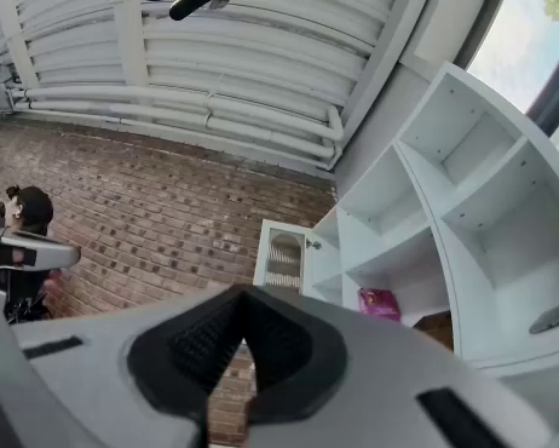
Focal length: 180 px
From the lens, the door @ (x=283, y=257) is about nine hundred eighty-nine millimetres away.
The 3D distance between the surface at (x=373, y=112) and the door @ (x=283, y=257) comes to one thousand two hundred fifty-four millimetres.
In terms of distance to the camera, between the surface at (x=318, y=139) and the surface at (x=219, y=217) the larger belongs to the surface at (x=318, y=139).
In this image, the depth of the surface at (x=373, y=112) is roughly one thousand one hundred ninety-six millimetres.
